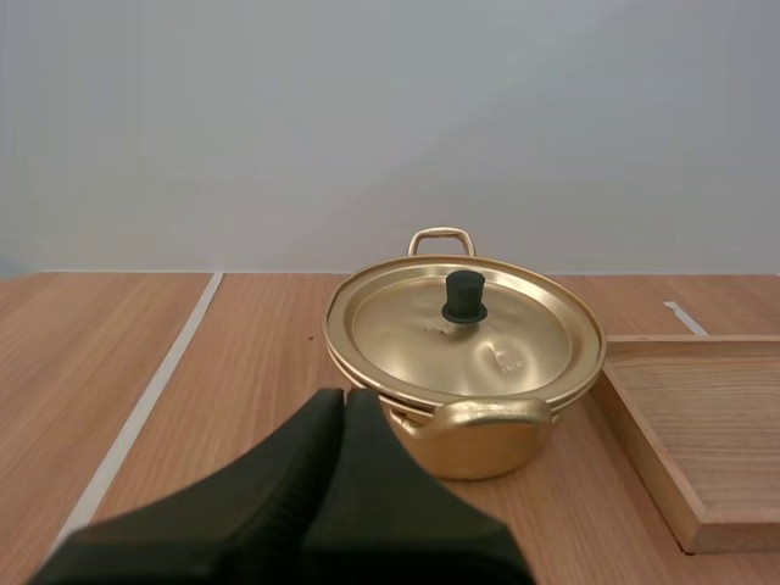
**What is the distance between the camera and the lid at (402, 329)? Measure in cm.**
27.8 cm

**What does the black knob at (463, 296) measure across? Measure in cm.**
2.1 cm

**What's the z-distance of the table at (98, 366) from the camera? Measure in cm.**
34.9 cm

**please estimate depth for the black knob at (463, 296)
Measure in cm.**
27.6 cm

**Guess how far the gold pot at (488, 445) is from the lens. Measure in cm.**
22.4 cm

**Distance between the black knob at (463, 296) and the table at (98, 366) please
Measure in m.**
0.276 m

